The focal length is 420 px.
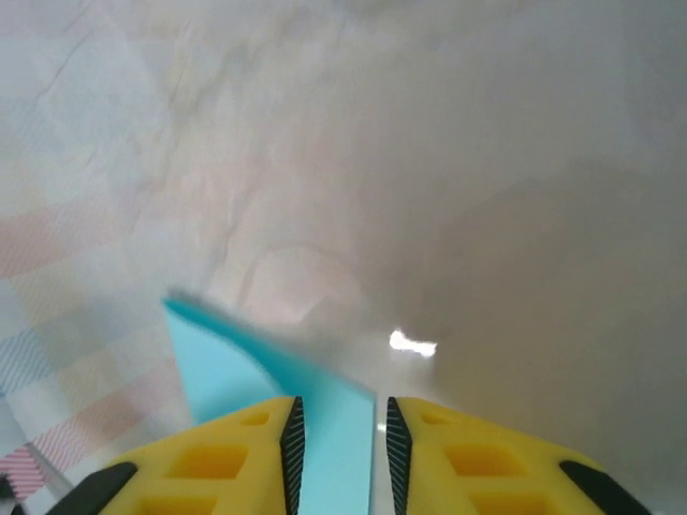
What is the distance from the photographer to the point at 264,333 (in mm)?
132

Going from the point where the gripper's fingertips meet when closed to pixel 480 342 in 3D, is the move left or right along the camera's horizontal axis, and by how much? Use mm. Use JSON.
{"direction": "right", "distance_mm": 27}

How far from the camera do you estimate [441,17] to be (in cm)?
6.7

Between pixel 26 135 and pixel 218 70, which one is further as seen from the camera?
pixel 26 135

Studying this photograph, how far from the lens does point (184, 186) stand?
129 mm

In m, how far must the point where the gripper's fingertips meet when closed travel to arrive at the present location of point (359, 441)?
0.035

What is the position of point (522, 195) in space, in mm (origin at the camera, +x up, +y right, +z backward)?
(11, 30, -70)

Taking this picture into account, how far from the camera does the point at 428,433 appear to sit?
0.070 metres

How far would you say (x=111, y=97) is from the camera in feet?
0.446

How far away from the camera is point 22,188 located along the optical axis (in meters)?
0.224

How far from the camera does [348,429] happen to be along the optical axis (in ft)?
0.407

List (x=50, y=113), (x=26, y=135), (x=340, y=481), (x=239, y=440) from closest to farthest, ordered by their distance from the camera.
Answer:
(x=239, y=440) → (x=340, y=481) → (x=50, y=113) → (x=26, y=135)

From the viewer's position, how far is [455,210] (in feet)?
0.256

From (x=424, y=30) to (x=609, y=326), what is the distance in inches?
2.27

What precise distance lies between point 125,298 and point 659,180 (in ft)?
0.647

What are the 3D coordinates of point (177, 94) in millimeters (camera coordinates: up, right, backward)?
(45, -44, -115)

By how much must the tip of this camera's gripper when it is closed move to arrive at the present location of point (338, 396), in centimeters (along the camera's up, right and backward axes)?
(-0.4, -0.1, -2.8)

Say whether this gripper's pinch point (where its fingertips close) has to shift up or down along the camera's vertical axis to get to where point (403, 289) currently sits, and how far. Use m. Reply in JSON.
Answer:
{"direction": "up", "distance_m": 0.029}

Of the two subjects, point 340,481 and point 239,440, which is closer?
point 239,440

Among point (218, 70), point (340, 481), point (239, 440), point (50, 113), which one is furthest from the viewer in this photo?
point (50, 113)

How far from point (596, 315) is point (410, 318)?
0.036 m

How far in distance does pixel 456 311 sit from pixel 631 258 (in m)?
0.032

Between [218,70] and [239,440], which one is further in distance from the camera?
[218,70]

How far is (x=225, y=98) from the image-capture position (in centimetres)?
10.4

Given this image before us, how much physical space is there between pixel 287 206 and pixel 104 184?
0.098 metres

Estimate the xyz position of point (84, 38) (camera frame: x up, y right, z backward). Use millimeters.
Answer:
(70, -81, -133)
